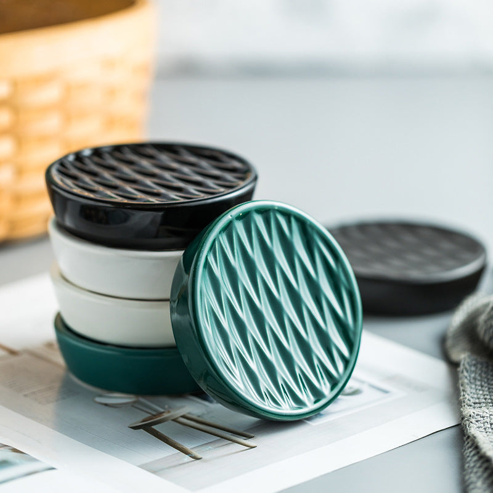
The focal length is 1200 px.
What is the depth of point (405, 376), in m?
0.67
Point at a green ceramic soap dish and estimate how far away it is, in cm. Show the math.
Pixel: (268, 312)
Endpoints: (242, 204), (294, 419)
Span in pixels = sqrt((294 - 242)**2 + (419 - 204)**2) = 221 px
True span ~ 11.3 cm
Distance from the camera = focal length * true span / span in pixels = 1200 * 11.3 / 221 = 61.4 cm
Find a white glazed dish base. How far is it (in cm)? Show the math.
Pixel: (114, 267)
Endpoints: (55, 252), (171, 281)
Span in pixels = sqrt((171 - 55)**2 + (281 - 252)**2) = 120 px
True span ~ 6.1 cm
Distance from the camera = focal length * true span / span in pixels = 1200 * 6.1 / 120 = 61.0 cm
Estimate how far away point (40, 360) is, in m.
0.68
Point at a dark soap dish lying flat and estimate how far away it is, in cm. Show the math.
Pixel: (146, 193)
Endpoints: (52, 198), (255, 183)
Span in pixels = sqrt((255 - 52)**2 + (198 - 183)**2) = 204 px
True span ~ 10.5 cm
Distance from the camera = focal length * true span / span in pixels = 1200 * 10.5 / 204 = 61.8 cm
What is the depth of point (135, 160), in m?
0.66
